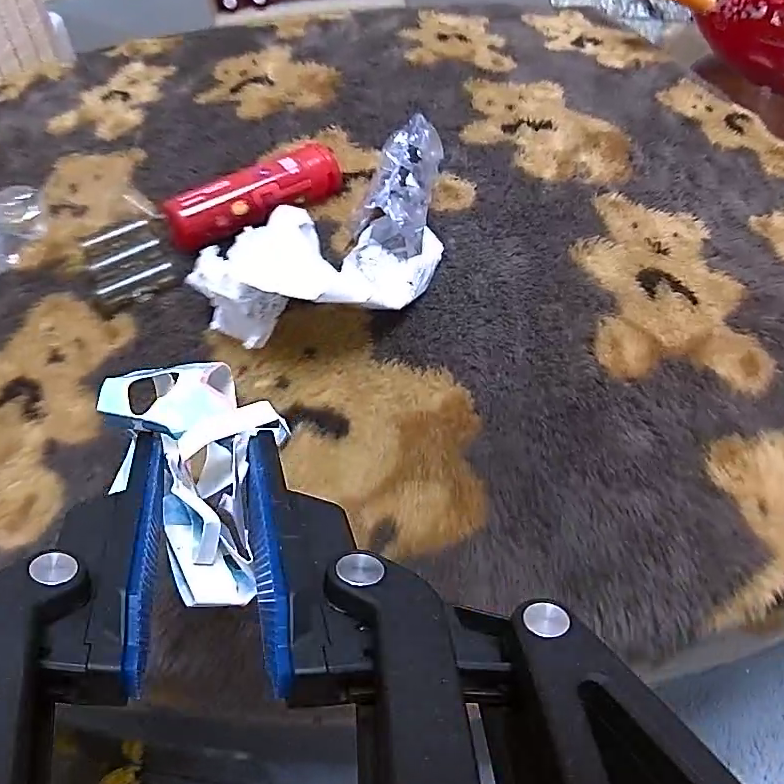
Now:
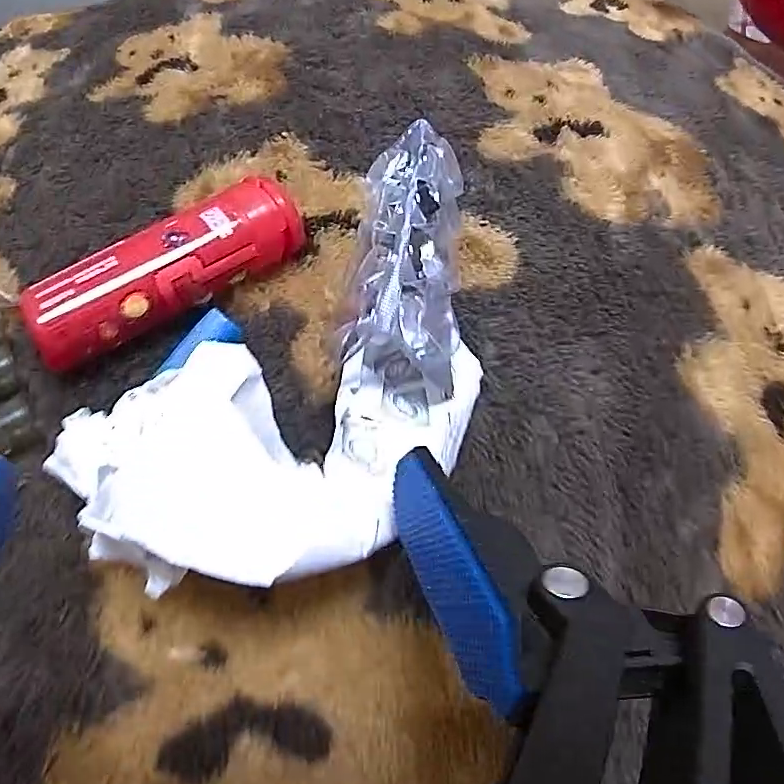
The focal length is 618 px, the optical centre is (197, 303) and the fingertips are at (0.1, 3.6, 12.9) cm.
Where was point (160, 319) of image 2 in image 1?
[253, 219]
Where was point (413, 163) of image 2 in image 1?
[409, 137]
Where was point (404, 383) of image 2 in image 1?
[395, 248]
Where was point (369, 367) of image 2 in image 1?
[375, 240]
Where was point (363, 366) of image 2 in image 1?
[371, 238]
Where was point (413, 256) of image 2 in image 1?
[400, 180]
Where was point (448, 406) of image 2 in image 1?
[418, 259]
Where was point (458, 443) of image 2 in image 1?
[425, 280]
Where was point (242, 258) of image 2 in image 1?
[303, 186]
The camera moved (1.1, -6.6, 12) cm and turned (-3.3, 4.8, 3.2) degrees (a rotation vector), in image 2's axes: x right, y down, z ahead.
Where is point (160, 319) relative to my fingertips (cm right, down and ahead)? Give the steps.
Match in image 1: (253, 219)
Lens distortion: small
Corrected for the turn = (253, 219) rotated by (3.3, -4.8, -3.2) degrees = (196, 181)
Shift in y = 181 - 319 = -138 px
Pixels from centre = 181 - 303 = -122 px
Depth = (focal length * move down - pixels from centre * move ahead) / shift = (618 * (-6.6) - (-122) * 12) / (-138) = (-4078.8 - (-1464)) / (-138) = -2614.8 / (-138) = 18.9 cm
Right of the camera = (x - centre x) * depth / focal length = (160 - 197) * 18.9 / 618 = -1.1 cm
Down from the camera = (y - centre y) * depth / focal length = (319 - 303) * 18.9 / 618 = 0.5 cm
Offset = (right, down, depth) - fingertips = (-1.1, 0.5, 18.9) - (0.1, 3.6, 12.9) = (-1.2, -3.1, 6.0) cm
Between the fingers? no
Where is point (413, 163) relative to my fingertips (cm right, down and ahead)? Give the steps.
Match in image 1: (409, 137)
Lens distortion: too large to triangulate
Depth by eye ~ 19.3 cm
Right of the camera ~ 7.2 cm
Down from the camera ~ -4.7 cm
Offset = (right, down, depth) - fingertips = (7.2, -4.7, 19.3) - (0.1, 3.6, 12.9) = (7.1, -8.3, 6.4) cm
Between the fingers? no
